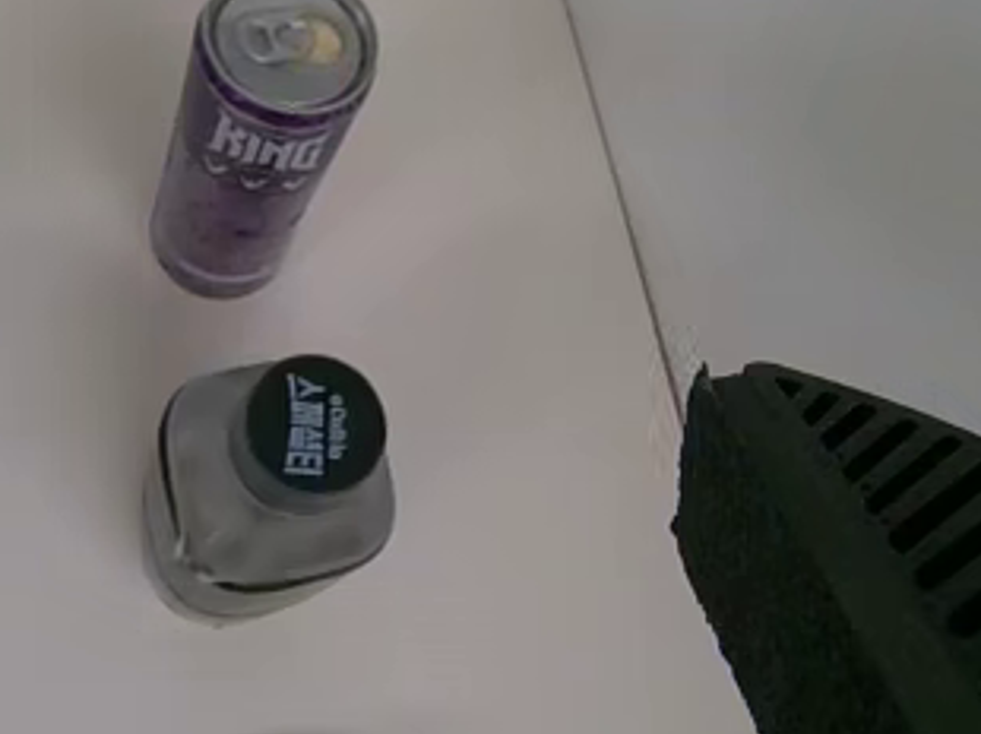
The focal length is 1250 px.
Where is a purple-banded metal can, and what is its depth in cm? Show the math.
Pixel: (286, 42)
Opposite edges: (180, 113), (334, 148)
Size in pixels = √((334 - 180)² + (148 - 113)²) = 158 px
Real size ≈ 5.2 cm
Distance = focal length × real size / size in pixels = 1250 × 5.2 / 158 = 41.1 cm
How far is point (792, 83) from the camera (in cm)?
46.0
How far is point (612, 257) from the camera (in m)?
0.561
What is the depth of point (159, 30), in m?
0.544
